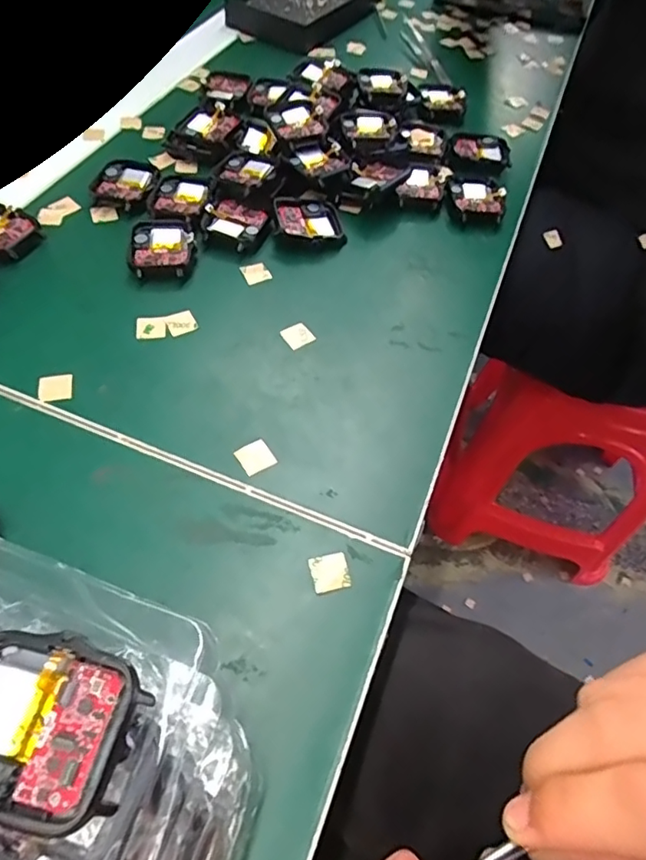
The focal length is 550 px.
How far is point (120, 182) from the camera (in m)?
0.356
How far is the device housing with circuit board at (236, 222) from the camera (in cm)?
34.5
